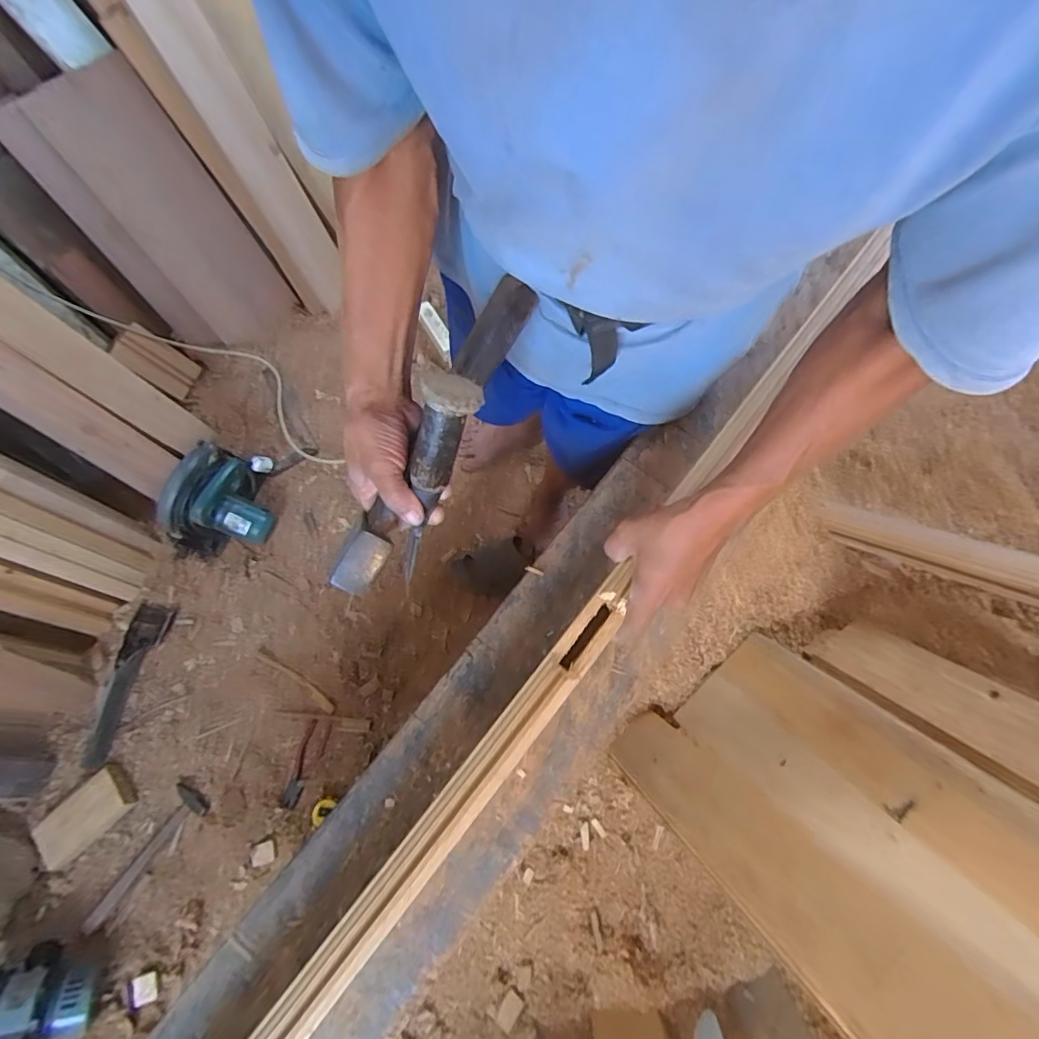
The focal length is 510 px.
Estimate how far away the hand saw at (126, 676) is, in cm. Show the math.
Edges: (163, 605), (82, 772)
Real span parallel to the image plane ~ 41.0 cm
Apparent span = sqrt((163 - 82)**2 + (772 - 605)**2) = 186 px
Distance from the camera = focal length * real span / apparent span = 510 * 41.0 / 186 = 112.4 cm
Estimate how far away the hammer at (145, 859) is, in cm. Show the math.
Edges: (191, 784), (87, 936)
Real span parallel to the image plane ~ 37.1 cm
Apparent span = sqrt((191 - 87)**2 + (936 - 784)**2) = 184 px
Distance from the camera = focal length * real span / apparent span = 510 * 37.1 / 184 = 102.8 cm
